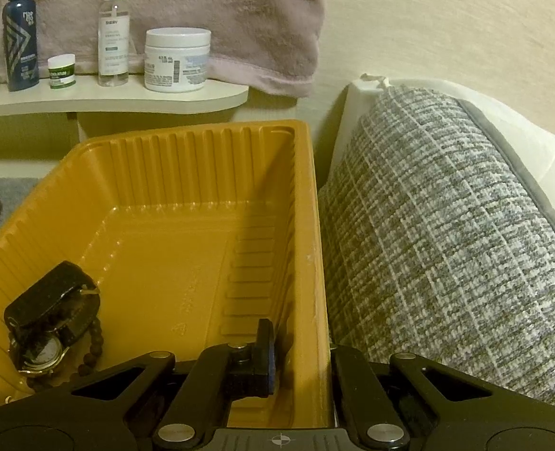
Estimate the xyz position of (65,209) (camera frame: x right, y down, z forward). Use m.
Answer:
(-0.168, -0.015, 0.248)

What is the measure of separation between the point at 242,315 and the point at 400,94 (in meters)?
0.204

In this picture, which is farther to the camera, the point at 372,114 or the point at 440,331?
the point at 372,114

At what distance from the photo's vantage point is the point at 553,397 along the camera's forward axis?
0.107 metres

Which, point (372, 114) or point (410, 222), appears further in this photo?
point (372, 114)

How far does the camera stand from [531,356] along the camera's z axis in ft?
0.408

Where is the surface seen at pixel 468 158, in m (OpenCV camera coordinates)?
(0.116, -0.042, 0.195)

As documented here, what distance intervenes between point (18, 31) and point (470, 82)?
54.0 centimetres

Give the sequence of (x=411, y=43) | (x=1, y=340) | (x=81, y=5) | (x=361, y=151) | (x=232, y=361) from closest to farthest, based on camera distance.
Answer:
(x=232, y=361) → (x=1, y=340) → (x=361, y=151) → (x=81, y=5) → (x=411, y=43)

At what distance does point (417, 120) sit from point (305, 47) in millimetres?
164

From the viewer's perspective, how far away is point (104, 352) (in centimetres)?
18.3

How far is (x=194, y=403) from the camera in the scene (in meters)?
0.061

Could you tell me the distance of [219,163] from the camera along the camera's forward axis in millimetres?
292

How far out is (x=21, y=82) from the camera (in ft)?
0.974

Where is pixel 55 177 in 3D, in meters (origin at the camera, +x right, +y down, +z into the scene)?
(-0.176, -0.040, 0.244)

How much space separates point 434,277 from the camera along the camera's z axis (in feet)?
0.576

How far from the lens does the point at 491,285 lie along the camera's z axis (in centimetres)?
15.3

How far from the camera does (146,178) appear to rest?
29.7 cm

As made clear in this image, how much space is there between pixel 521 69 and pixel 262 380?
0.513 metres

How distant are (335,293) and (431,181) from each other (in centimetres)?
9.8

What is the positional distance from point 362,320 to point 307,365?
120 millimetres

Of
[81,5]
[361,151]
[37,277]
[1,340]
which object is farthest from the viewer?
[81,5]

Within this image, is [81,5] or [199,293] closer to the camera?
[199,293]
